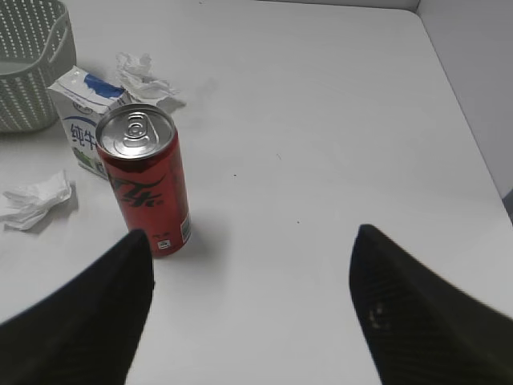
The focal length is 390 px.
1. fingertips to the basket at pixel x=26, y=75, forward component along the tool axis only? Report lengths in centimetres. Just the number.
29.4
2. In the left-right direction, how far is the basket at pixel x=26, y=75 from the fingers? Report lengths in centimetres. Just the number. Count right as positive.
-21.4
